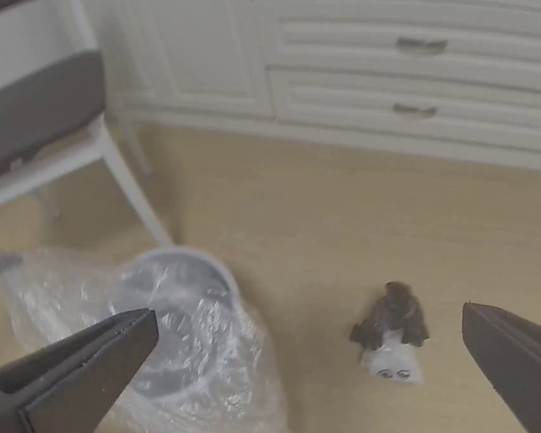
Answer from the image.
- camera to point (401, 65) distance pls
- 0.660 m.
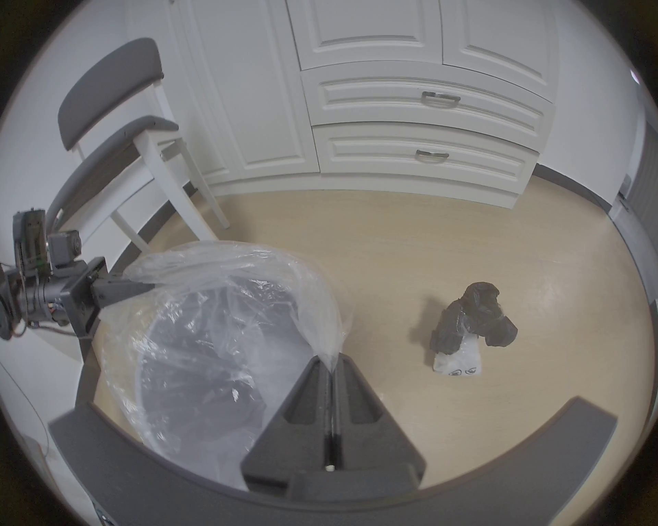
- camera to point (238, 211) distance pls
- 0.729 m.
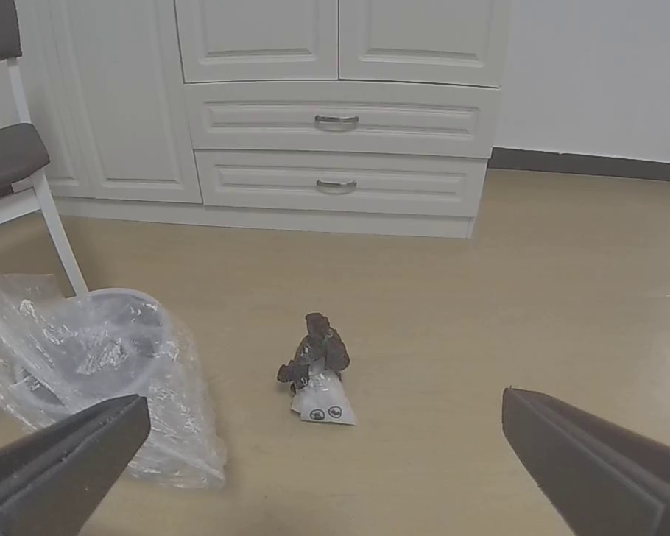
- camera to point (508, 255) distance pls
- 1.039 m.
